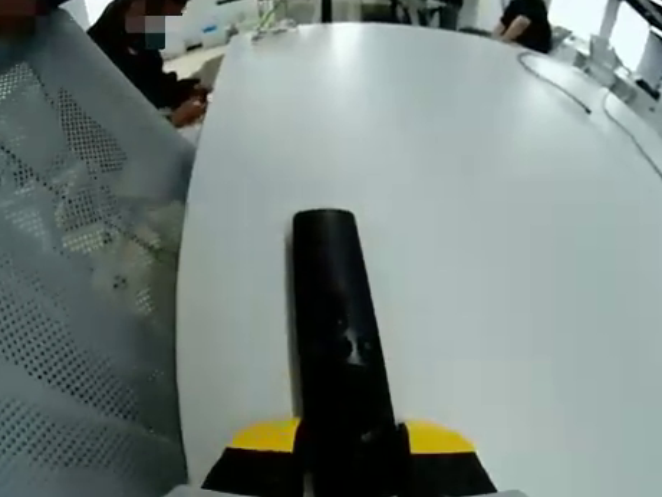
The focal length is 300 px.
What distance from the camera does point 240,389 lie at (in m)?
0.128

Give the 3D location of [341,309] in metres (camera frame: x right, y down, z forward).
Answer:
(0.004, 0.027, 0.132)

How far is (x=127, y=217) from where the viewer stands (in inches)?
6.56

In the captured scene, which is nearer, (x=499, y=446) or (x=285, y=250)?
(x=499, y=446)

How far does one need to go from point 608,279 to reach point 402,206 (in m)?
0.173

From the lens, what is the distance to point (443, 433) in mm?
83

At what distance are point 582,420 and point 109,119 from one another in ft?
1.192

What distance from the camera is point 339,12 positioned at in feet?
7.312

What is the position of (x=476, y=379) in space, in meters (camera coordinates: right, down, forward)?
(0.071, 0.064, 0.127)

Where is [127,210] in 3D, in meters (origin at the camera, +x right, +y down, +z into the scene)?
(-0.137, -0.028, 0.170)

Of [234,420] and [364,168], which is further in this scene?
[364,168]

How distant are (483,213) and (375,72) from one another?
274 mm

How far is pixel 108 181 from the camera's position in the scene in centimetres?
16.3

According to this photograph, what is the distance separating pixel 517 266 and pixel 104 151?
29.1 centimetres

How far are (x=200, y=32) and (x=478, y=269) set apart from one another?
431.4 cm

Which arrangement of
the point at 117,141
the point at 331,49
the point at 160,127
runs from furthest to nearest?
the point at 331,49 > the point at 160,127 > the point at 117,141

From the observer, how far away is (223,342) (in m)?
0.143

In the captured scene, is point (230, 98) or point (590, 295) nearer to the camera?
point (590, 295)

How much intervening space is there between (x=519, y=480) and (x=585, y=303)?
124mm

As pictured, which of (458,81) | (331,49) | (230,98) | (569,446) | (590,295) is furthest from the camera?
(331,49)

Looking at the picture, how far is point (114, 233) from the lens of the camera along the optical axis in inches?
5.99

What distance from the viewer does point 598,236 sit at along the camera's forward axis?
184mm

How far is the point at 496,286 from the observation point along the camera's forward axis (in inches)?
6.26
